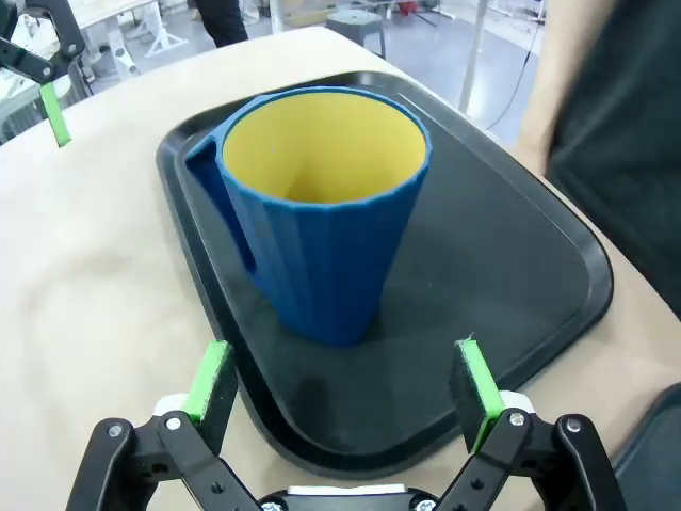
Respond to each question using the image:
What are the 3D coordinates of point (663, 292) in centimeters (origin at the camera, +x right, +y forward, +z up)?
(26.3, 23.5, -2.9)

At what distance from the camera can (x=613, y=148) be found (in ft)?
0.86

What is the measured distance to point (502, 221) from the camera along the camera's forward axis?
0.27 meters

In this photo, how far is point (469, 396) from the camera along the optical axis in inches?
4.37

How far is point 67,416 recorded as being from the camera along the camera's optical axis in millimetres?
181

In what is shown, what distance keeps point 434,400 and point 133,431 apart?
6.12 inches

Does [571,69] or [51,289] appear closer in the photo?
[51,289]

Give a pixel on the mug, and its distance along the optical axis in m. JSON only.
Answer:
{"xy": [320, 212], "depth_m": 0.116}

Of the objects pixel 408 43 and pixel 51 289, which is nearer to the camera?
pixel 51 289

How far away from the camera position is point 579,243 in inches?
10.06

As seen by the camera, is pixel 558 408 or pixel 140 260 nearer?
pixel 558 408

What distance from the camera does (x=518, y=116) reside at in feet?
6.67

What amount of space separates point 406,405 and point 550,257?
0.15 m

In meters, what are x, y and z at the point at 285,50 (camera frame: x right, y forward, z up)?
(-0.075, 0.474, 0.280)

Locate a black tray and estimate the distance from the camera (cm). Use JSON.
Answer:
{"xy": [511, 267], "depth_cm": 24.8}

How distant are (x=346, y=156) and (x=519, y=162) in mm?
194

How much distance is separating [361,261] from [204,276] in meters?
0.13

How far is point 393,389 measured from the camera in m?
0.20

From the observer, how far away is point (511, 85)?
2.30 meters
